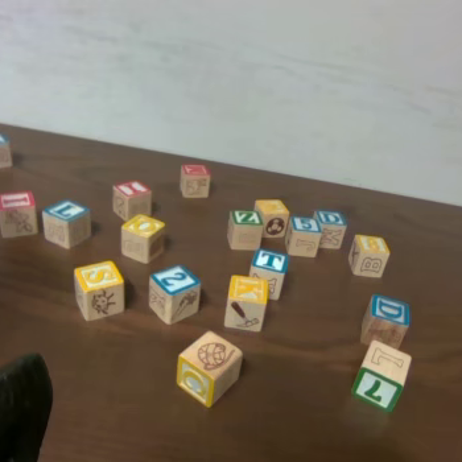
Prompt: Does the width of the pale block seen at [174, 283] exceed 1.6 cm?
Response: yes

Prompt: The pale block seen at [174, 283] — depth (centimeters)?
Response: The pale block seen at [174, 283] sits about 32.9 cm away.

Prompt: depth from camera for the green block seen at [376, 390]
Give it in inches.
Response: Maybe 11.6 in.

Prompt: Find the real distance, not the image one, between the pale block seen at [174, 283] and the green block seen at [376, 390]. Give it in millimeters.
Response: 166 mm or so.

